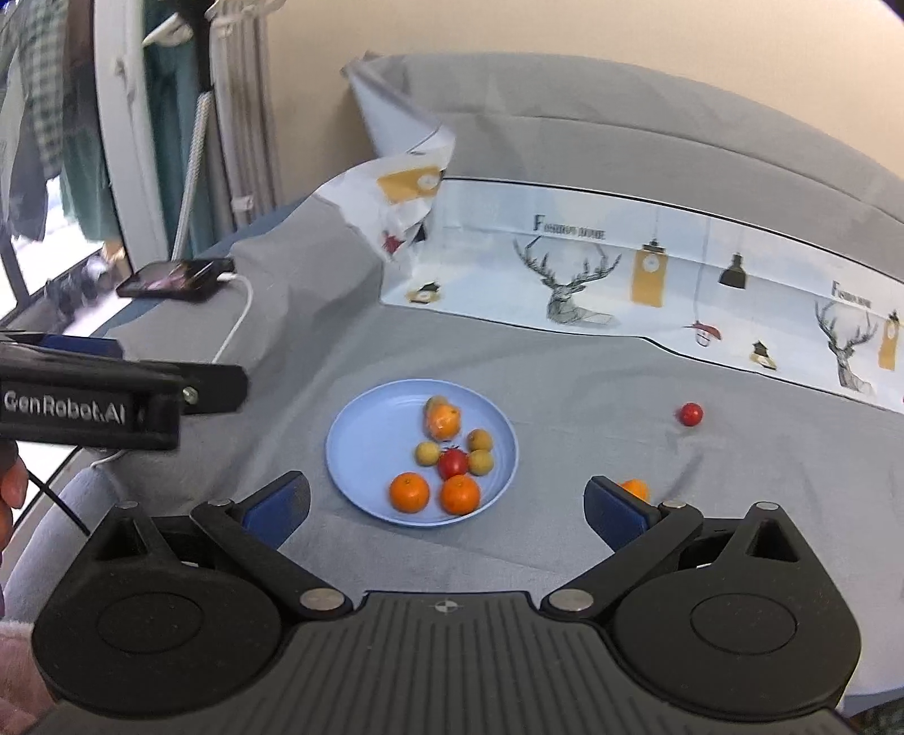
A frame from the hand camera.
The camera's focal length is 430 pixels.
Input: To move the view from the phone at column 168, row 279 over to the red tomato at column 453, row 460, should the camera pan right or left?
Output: Right.
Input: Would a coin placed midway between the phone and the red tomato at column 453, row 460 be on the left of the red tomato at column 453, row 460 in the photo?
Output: Yes.
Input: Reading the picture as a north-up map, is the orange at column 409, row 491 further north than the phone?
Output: No.
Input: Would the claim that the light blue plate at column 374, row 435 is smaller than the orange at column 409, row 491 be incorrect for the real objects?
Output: Yes.
